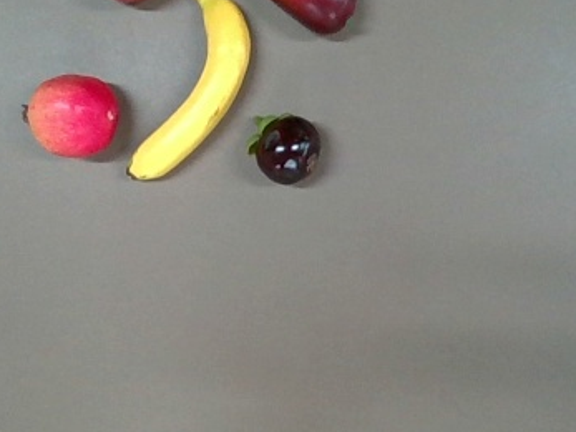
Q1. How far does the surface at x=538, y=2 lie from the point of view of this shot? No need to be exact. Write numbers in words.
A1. Fifty-nine centimetres

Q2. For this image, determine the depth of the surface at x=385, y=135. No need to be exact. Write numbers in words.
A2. Sixty-one centimetres

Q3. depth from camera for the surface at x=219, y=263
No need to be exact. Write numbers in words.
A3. Sixty-three centimetres

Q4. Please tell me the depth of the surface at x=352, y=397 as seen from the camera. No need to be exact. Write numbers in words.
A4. Sixty-four centimetres

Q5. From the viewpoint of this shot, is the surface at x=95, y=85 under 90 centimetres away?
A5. Yep

